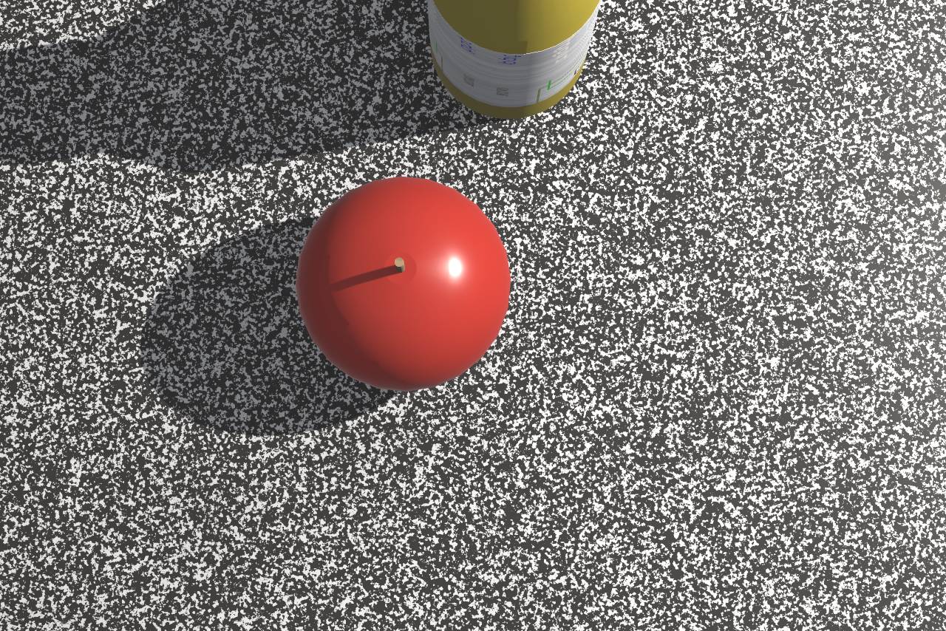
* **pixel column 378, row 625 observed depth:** 52 cm.
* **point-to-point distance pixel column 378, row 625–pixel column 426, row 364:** 9 cm.
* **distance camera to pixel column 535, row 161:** 54 cm.
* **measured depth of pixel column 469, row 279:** 48 cm.
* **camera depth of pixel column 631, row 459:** 53 cm.
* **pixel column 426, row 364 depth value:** 48 cm.
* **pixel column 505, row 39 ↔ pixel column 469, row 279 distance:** 7 cm.
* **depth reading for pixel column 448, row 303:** 48 cm.
